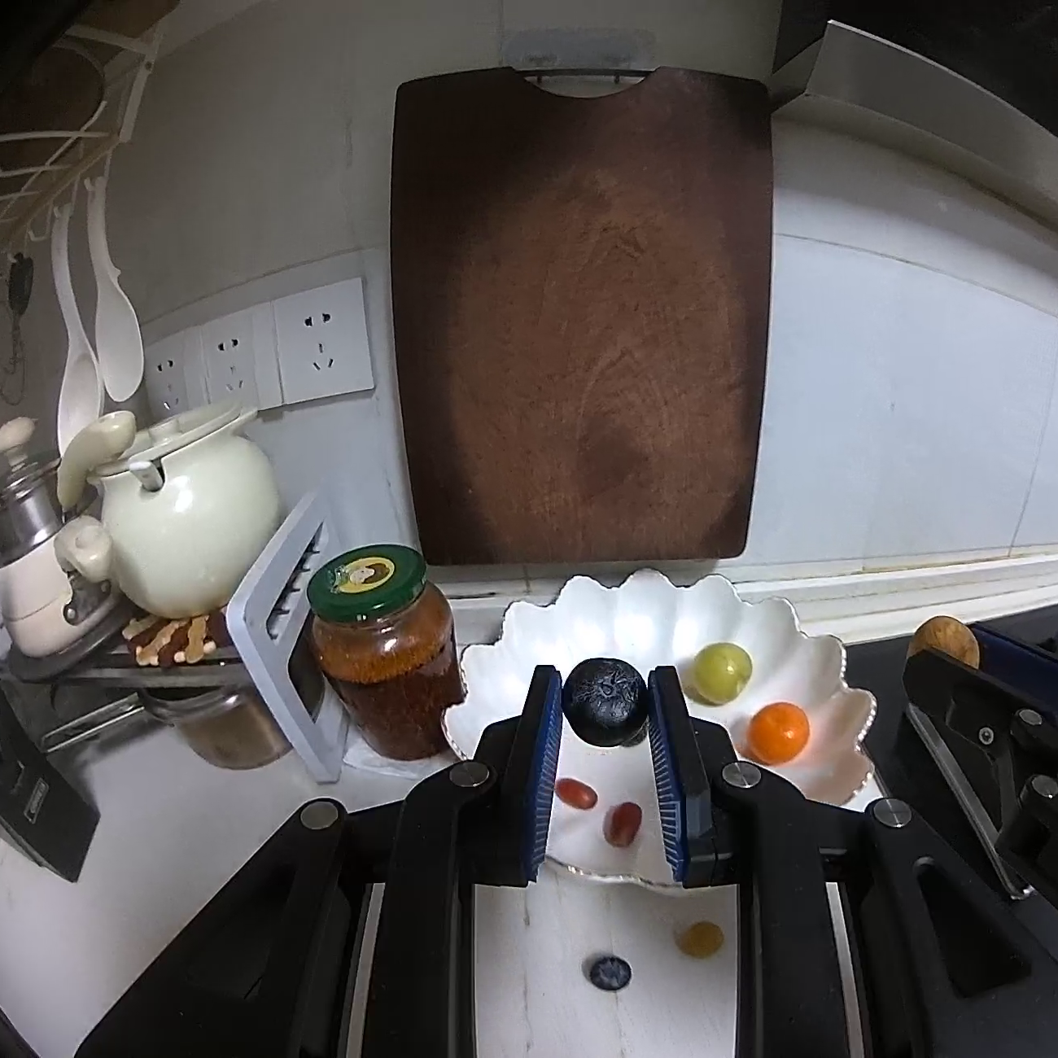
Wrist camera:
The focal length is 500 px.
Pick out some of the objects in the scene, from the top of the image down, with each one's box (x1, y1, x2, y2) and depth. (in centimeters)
1. wooden cutting board: [391, 68, 772, 564]; 30.3 cm
2. glass jar: [308, 545, 464, 760]; 28.3 cm
3. white scalloped bowl: [442, 570, 880, 888]; 43.4 cm
4. green cherry tomato: [690, 642, 753, 705]; 36.2 cm
5. orange cherry tomato: [746, 702, 810, 765]; 31.2 cm

